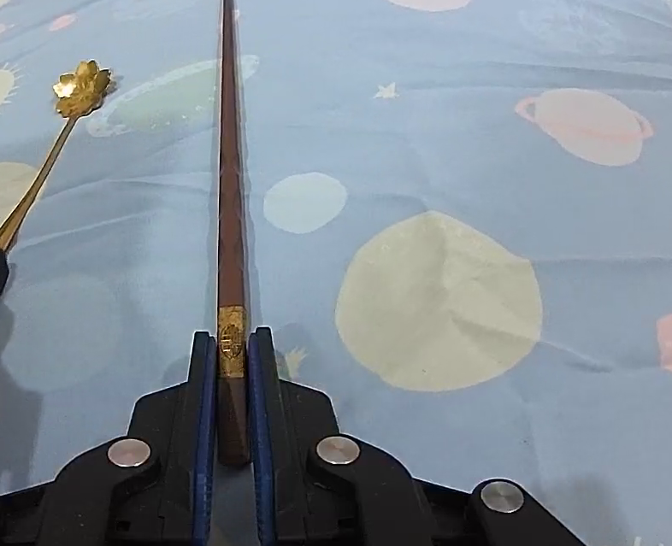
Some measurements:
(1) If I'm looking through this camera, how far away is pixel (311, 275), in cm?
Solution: 14.4 cm
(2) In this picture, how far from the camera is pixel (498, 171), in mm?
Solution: 160 mm
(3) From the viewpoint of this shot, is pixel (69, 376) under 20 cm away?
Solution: Yes
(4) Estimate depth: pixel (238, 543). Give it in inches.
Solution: 4.1 in
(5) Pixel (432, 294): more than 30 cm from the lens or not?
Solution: No
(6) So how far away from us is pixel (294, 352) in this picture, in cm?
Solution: 13.1 cm
